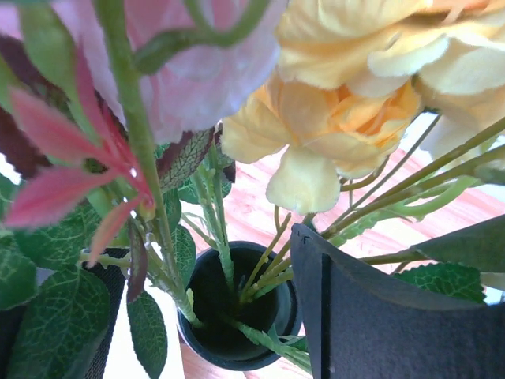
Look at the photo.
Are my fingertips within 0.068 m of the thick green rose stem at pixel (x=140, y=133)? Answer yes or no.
No.
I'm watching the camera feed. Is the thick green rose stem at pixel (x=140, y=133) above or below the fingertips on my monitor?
Above.
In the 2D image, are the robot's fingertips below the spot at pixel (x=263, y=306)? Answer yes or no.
No.
